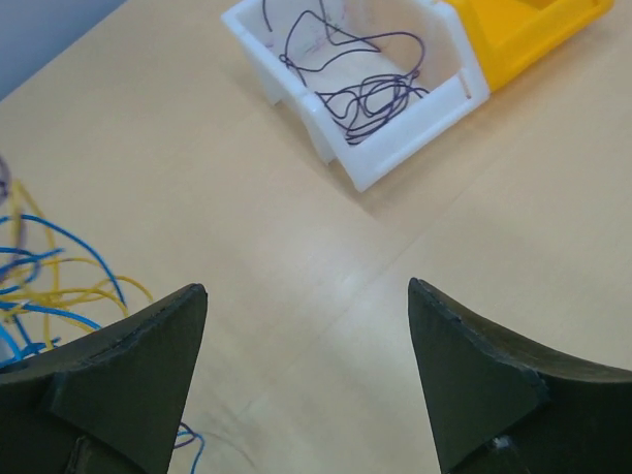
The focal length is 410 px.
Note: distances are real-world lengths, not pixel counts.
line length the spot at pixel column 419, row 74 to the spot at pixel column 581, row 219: 171 mm
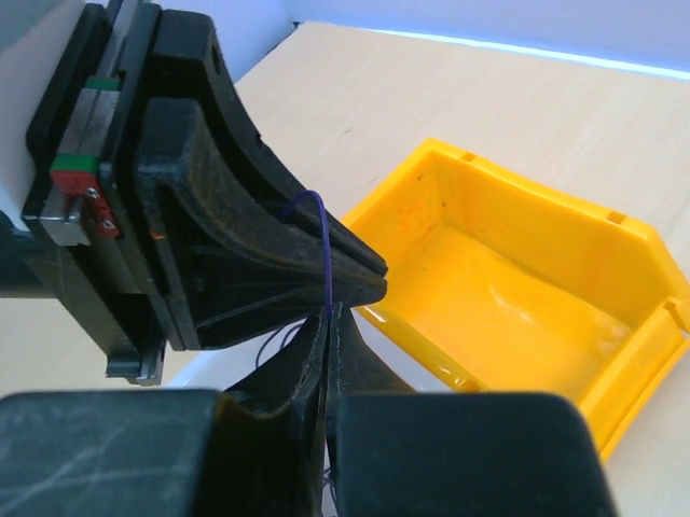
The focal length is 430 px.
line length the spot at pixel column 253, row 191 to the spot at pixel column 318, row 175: 275 mm
